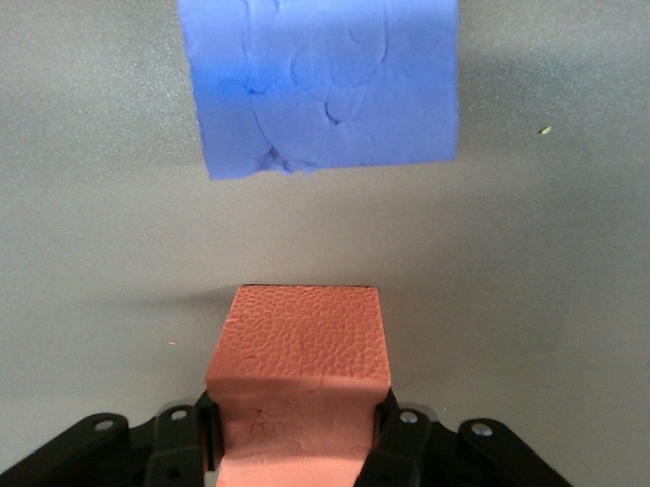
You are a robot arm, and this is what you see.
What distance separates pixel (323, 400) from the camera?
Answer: Around 121 mm.
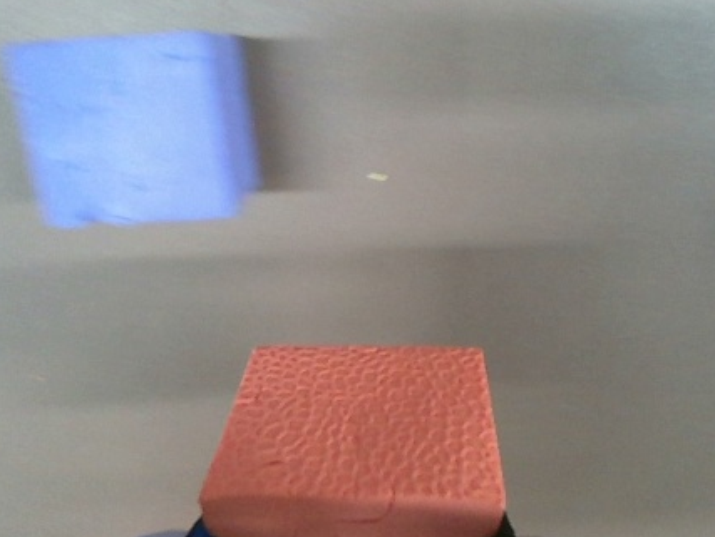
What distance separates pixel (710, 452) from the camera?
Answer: Around 320 mm.
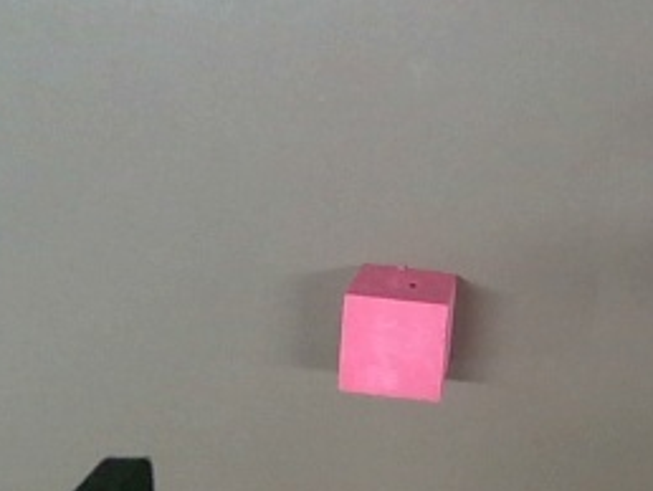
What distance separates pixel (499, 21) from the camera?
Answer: Around 564 mm.
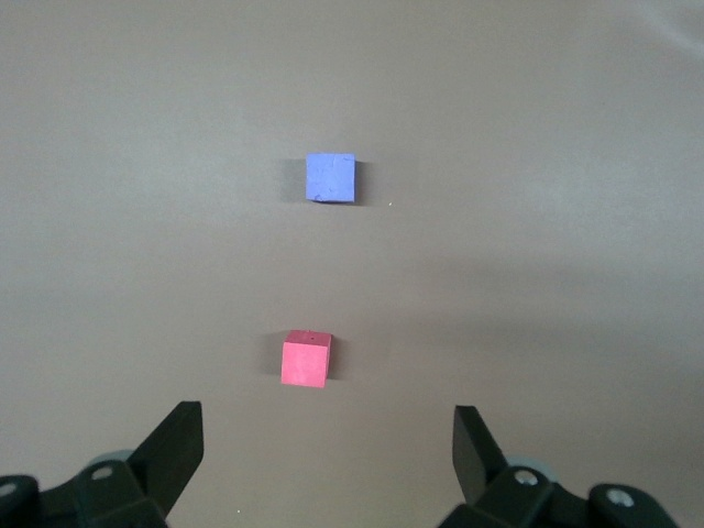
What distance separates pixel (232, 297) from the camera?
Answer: Around 621 mm.
